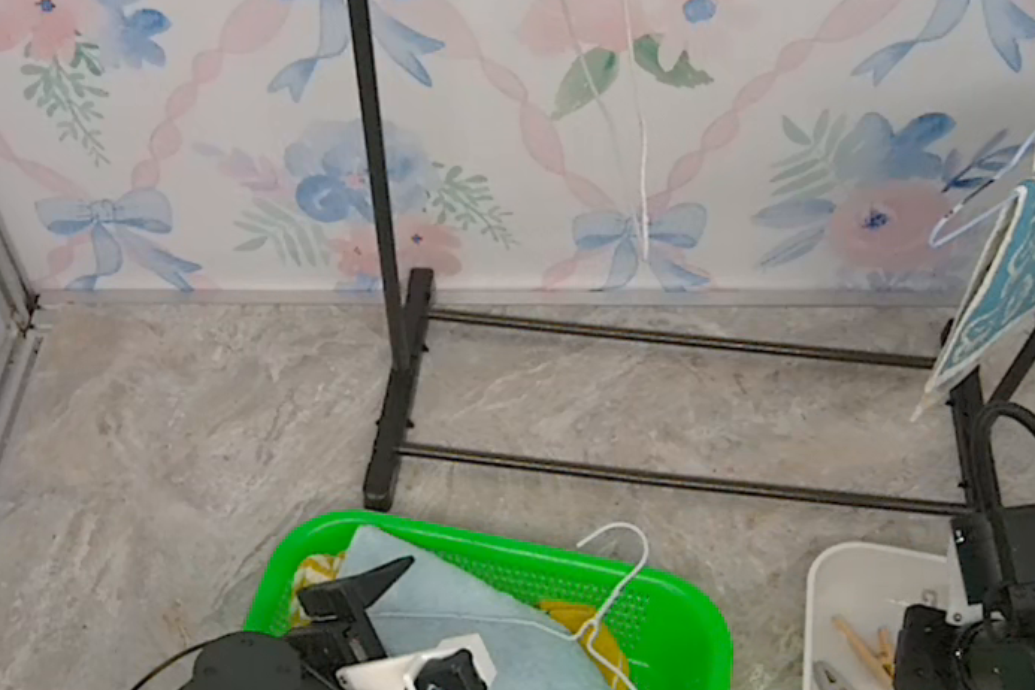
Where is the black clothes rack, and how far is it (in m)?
(977, 502), 1.055 m
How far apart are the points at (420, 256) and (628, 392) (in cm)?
27.6
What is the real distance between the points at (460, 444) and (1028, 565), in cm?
57.1
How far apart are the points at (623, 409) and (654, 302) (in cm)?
17.2
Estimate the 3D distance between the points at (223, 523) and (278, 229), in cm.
33.8
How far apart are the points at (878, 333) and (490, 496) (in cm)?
47.6
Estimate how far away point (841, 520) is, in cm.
105.9
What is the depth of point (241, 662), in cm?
60.1
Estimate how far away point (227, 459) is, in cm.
110.2
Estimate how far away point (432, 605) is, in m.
0.902
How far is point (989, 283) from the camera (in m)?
0.830
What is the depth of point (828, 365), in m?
1.185
